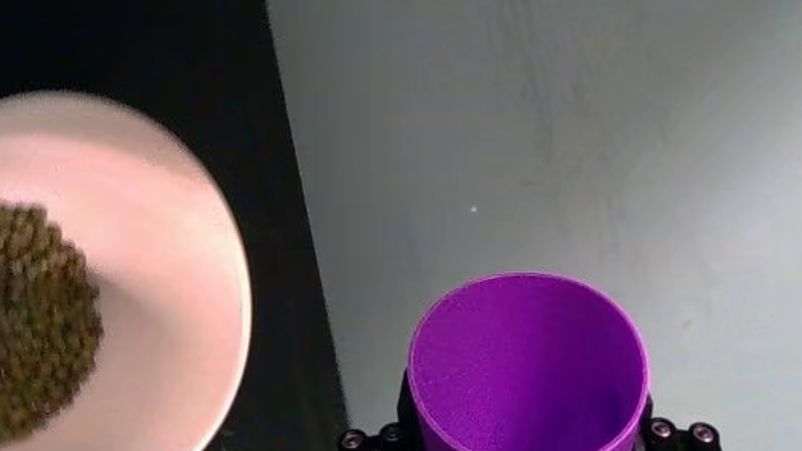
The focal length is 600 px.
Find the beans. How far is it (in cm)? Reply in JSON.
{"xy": [31, 320], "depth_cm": 22.6}
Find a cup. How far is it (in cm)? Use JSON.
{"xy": [526, 372], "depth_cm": 16.2}
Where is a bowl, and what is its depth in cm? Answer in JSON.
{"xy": [162, 259], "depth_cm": 25.7}
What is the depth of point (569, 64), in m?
0.71
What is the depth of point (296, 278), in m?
0.42
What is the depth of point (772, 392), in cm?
63.7
